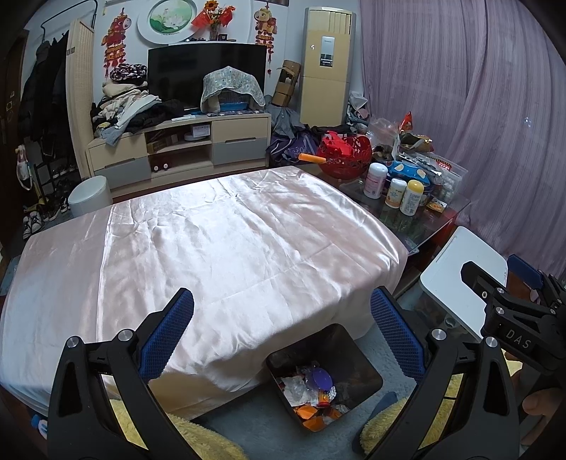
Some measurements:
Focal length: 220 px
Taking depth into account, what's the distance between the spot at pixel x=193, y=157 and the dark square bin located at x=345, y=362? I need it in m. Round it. Roughly 1.77 meters
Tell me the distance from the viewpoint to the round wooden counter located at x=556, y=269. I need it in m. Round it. Not in view
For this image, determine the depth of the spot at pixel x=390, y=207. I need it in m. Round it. Roughly 0.61 meters
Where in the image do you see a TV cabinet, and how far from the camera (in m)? x=177, y=149, 1.44 meters
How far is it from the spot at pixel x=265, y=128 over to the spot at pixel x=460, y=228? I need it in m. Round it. Roughly 1.54 meters
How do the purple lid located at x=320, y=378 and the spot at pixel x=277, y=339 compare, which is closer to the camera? The spot at pixel x=277, y=339
